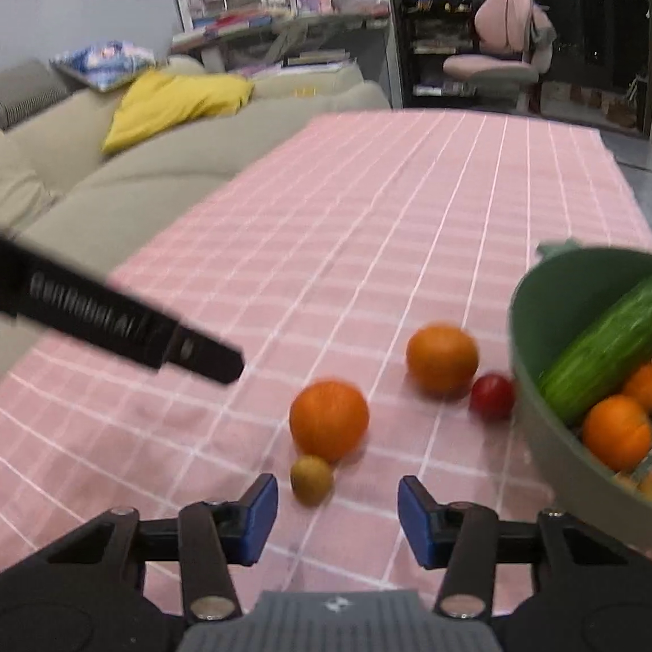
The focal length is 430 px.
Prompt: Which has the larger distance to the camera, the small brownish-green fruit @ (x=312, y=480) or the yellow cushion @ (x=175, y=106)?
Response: the yellow cushion

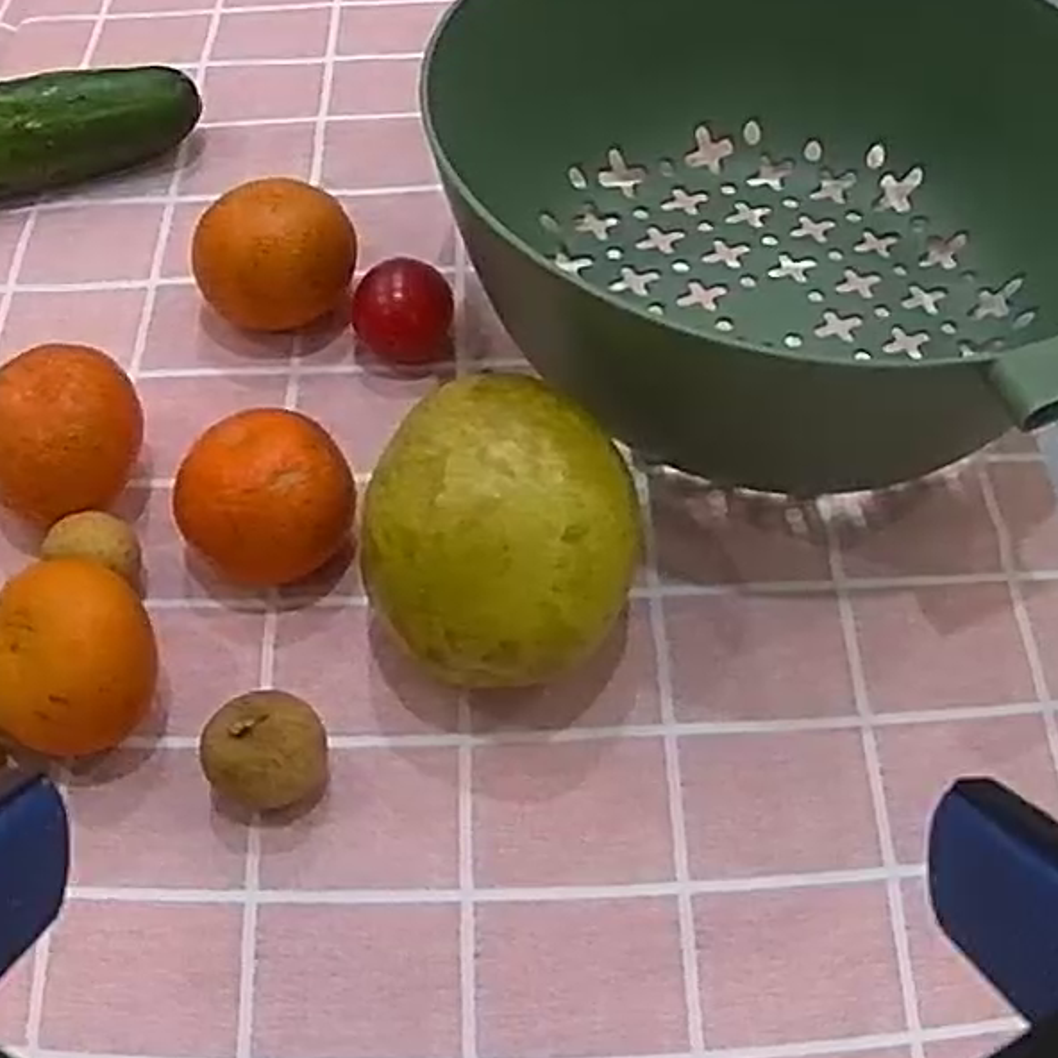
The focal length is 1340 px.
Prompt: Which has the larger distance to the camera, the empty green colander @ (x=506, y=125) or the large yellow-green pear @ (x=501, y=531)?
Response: the empty green colander

